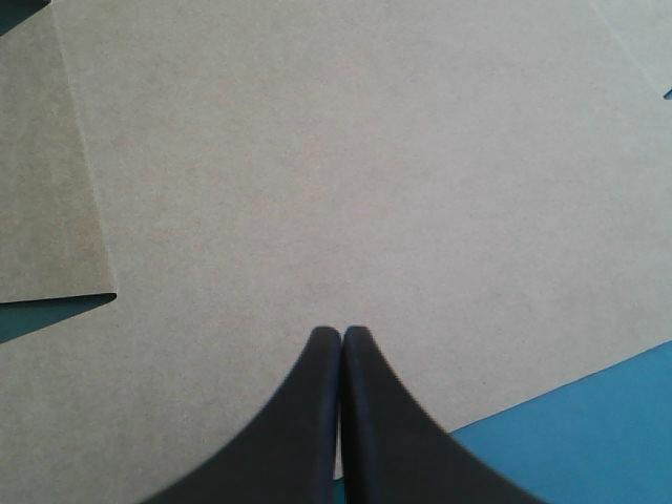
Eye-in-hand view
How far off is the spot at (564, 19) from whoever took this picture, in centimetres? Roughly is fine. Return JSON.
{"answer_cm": 27}
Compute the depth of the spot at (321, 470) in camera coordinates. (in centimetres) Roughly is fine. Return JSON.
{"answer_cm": 7}
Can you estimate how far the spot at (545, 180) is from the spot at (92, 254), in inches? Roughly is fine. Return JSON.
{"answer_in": 8}
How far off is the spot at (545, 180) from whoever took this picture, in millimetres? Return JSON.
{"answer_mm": 237}
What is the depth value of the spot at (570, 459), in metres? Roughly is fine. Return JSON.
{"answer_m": 0.19}
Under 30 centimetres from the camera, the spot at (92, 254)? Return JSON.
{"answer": true}
